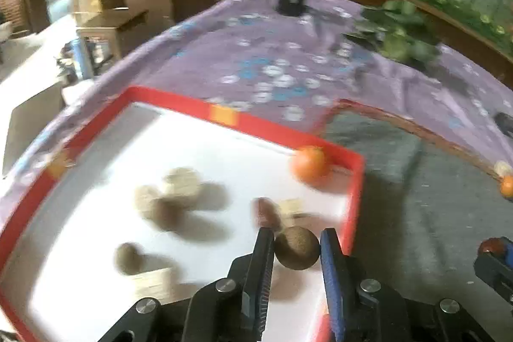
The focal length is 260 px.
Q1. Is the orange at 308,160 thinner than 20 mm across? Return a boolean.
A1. False

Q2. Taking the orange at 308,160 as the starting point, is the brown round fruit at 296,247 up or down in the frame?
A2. Down

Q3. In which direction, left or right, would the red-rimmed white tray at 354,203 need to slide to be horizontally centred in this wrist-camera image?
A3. Left

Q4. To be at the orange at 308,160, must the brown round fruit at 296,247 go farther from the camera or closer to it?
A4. Farther

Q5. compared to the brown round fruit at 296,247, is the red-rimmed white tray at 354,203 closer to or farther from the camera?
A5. Farther

